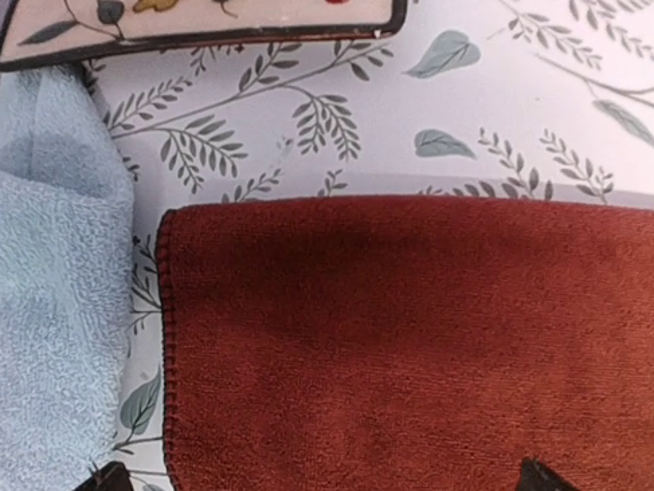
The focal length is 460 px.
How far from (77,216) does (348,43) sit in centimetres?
12.4

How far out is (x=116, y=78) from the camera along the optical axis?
0.192 metres

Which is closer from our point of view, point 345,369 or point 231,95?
point 345,369

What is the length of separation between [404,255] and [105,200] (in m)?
0.109

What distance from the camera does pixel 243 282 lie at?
6.41 inches

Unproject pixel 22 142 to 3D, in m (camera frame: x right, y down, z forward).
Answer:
(-0.152, -0.053, 0.191)

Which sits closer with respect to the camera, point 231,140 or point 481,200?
point 481,200

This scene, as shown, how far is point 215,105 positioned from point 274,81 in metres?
0.027

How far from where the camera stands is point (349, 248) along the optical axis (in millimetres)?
157

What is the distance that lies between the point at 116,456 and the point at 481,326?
0.161 metres

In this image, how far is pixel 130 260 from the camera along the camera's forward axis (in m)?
0.163

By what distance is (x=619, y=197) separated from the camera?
152 millimetres

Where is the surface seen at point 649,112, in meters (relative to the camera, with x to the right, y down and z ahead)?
(0.134, -0.057, 0.153)

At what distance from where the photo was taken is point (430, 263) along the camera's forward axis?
0.506ft

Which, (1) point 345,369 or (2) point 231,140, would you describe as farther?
(2) point 231,140

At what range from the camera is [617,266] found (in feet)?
0.473

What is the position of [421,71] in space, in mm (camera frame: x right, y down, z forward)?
(37, -69, 169)

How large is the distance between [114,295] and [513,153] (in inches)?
6.13

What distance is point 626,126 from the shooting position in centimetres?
15.4

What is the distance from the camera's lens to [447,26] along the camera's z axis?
0.170 m

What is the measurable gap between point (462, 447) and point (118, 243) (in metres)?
0.144
